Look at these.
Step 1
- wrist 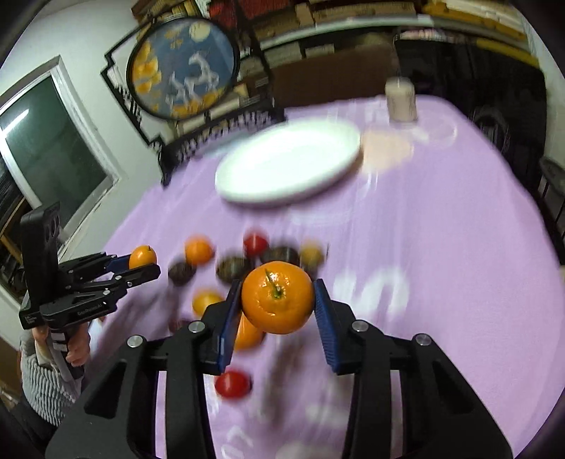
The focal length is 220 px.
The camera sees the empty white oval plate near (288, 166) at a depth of 36.5 centimeters.
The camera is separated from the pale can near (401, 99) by 31.7 centimeters.
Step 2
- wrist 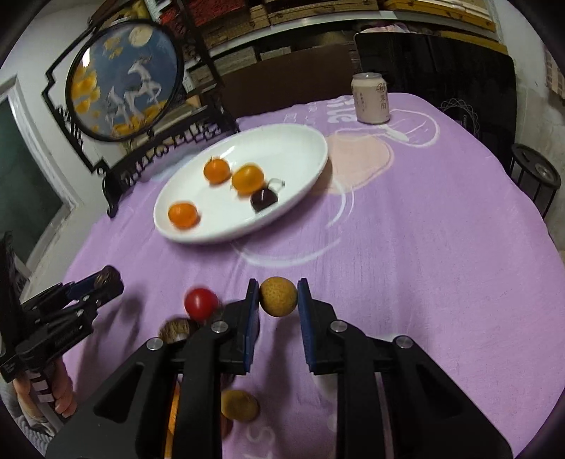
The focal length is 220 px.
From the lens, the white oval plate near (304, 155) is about 28.6 centimeters away.
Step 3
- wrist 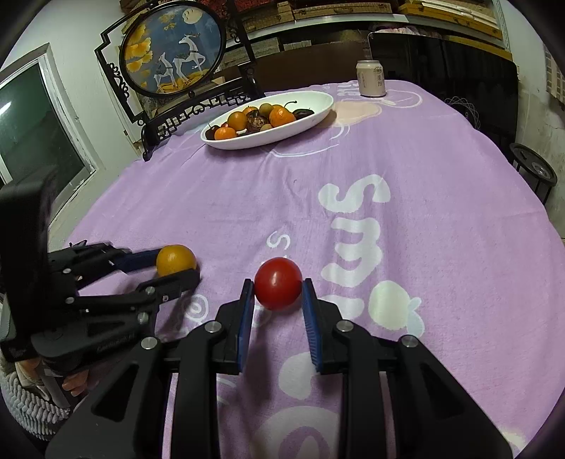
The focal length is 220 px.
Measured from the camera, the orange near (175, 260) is 16.0 centimeters away.
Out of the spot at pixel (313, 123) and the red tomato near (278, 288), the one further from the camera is the spot at pixel (313, 123).
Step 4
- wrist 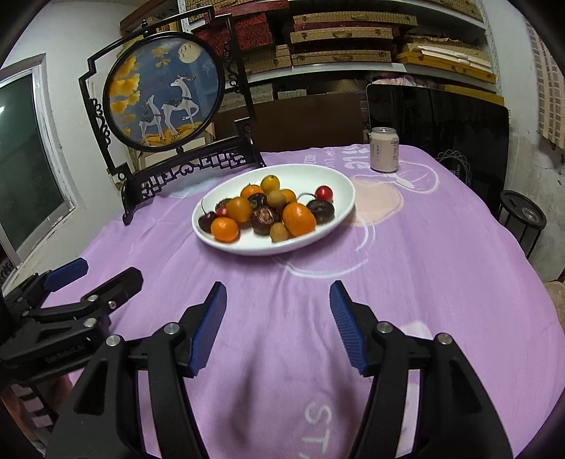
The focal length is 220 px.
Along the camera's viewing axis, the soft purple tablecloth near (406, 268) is 20.7 centimeters out.
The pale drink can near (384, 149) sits 38.2 centimeters from the camera.
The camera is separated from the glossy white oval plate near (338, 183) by 34.5 centimeters.
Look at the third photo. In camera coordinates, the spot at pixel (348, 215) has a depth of 17.8 centimeters.
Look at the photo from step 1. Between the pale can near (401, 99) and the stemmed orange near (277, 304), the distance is 43.4 centimeters.
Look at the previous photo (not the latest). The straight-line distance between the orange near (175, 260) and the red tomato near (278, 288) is 9.4 centimeters.
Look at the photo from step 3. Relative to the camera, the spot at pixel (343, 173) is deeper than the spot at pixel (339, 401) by 13.2 centimeters.
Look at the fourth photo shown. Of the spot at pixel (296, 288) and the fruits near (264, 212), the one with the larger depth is the fruits near (264, 212).
